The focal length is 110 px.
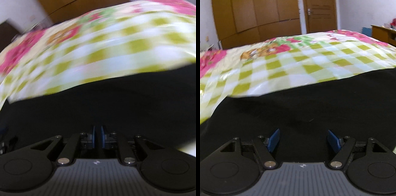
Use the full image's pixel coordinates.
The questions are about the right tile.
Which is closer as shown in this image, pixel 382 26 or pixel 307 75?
pixel 307 75

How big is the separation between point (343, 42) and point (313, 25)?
8.160 ft

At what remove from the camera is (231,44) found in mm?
1746

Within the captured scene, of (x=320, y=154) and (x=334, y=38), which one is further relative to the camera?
(x=334, y=38)

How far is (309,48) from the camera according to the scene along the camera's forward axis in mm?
505

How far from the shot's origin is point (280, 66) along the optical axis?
0.376 m

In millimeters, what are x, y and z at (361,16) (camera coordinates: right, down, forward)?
(1386, -1881, 1719)

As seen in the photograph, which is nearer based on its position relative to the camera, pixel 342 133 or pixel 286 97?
pixel 342 133

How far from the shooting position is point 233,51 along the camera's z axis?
0.852 metres

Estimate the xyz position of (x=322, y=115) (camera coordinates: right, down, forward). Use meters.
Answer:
(0.034, 0.025, 0.156)

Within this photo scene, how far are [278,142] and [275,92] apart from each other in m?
0.109

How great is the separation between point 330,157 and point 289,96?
4.81 inches

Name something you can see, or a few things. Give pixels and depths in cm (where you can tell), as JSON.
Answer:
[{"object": "bedspread", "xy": [287, 67], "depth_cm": 35.1}, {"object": "wooden wardrobe", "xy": [257, 21], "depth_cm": 165.1}, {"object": "wooden shelf", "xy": [392, 34]}, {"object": "door", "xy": [320, 15], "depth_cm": 228.3}]

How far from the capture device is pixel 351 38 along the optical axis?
665mm

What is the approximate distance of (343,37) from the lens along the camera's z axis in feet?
2.231

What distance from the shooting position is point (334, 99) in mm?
177

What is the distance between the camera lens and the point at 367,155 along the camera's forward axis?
2.23 inches

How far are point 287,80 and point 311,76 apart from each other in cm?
6.0
